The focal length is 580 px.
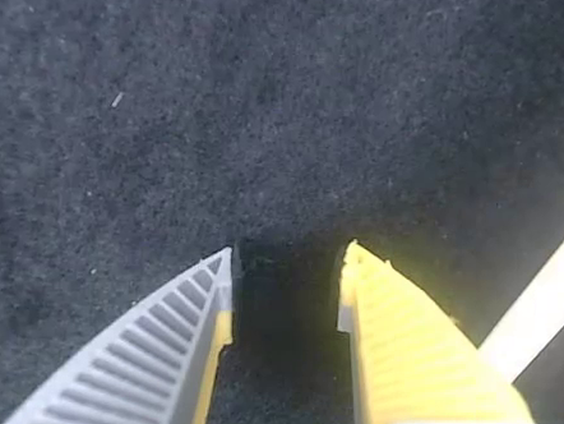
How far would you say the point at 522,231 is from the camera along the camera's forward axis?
0.121 metres

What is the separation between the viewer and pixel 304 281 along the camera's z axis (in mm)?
125

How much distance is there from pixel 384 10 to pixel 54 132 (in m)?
0.068

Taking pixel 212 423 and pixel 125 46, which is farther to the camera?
pixel 212 423

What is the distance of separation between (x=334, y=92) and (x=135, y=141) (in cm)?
4.0

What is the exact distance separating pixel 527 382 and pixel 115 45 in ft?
0.371

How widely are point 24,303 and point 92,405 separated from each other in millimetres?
52

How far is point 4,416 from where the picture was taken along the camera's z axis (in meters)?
0.135

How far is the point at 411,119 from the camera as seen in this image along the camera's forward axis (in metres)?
0.113

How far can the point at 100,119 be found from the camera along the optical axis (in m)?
0.114

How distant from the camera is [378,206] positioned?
11.9 cm

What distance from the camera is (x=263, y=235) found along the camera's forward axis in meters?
0.121

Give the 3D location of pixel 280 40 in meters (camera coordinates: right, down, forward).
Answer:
(0.000, -0.033, 0.109)

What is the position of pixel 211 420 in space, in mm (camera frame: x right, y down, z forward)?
(-16, 47, 136)

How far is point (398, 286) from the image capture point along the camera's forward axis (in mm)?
107

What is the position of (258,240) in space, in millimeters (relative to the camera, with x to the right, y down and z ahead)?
(-5, 6, 122)

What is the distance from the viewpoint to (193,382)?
9.2cm

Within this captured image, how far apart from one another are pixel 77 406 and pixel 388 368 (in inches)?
1.76

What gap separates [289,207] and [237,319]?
0.092ft
